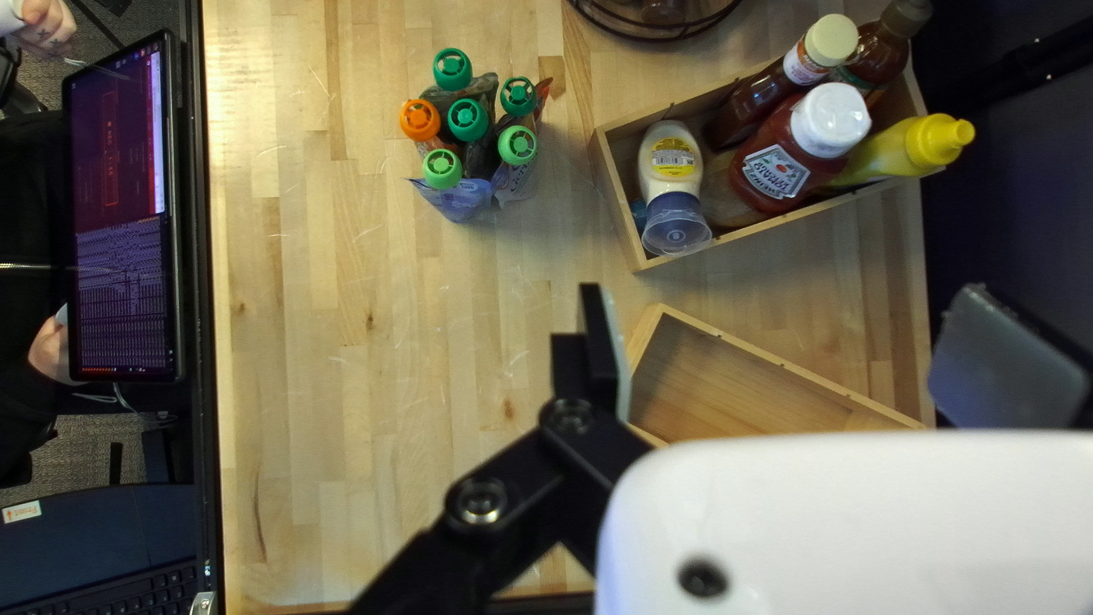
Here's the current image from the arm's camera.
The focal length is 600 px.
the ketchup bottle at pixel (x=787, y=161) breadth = 2.8 inches.
